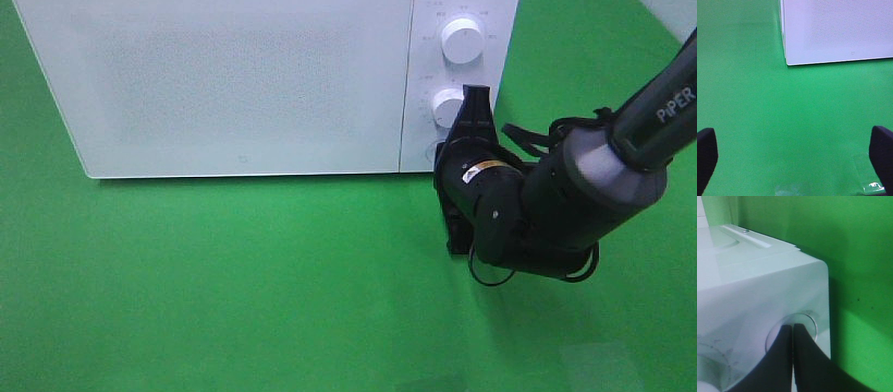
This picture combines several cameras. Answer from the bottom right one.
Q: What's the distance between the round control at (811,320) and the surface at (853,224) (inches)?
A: About 2.4 in apart.
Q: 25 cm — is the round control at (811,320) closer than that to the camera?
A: yes
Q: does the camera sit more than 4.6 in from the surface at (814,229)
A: yes
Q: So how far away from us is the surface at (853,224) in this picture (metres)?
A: Depth: 0.118 m.
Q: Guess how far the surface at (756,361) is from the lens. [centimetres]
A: 11.6 cm from the camera.
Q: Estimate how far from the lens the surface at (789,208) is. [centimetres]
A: It's about 17.5 cm away.
